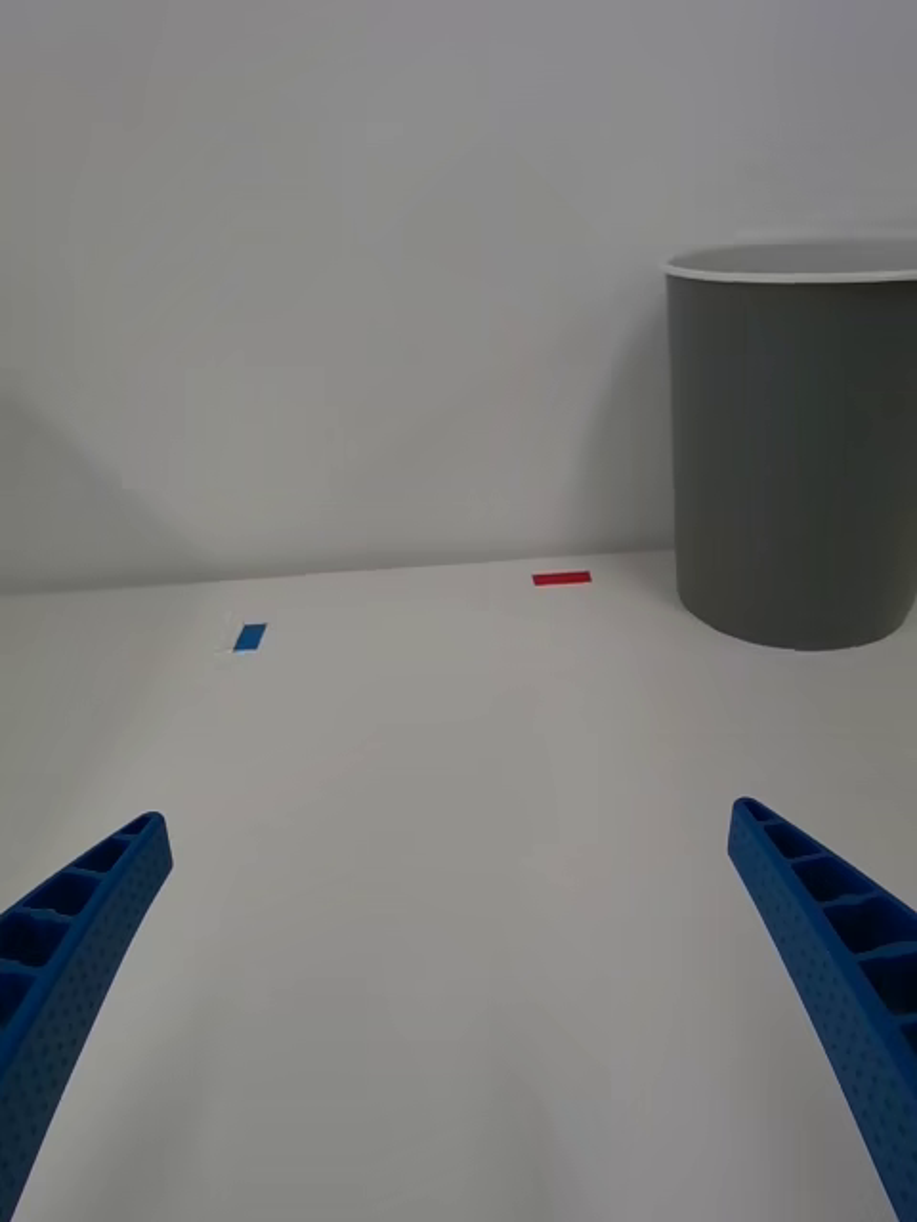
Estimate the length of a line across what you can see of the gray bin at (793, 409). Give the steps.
Physical span ≈ 28.2 cm
Edge pixels: (790, 245), (805, 648)
Span in pixels = √((805 − 790)² + (648 − 245)²) = 403 px
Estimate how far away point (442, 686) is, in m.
0.489
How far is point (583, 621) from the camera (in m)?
0.550
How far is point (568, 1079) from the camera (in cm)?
25.9
